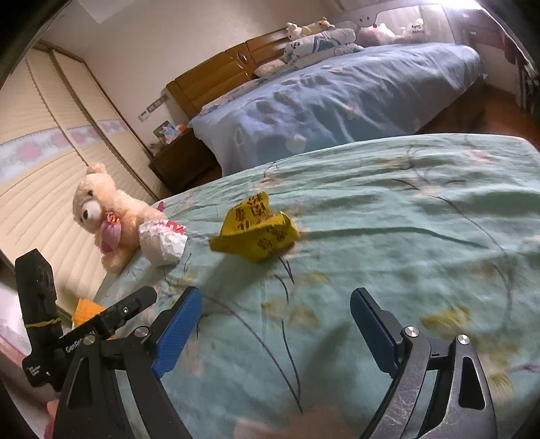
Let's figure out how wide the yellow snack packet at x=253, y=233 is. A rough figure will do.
It measures about 6 centimeters.
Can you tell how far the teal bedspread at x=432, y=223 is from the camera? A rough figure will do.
The teal bedspread at x=432, y=223 sits about 12 centimeters away.
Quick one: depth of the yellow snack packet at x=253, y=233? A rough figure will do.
The yellow snack packet at x=253, y=233 sits about 16 centimeters away.
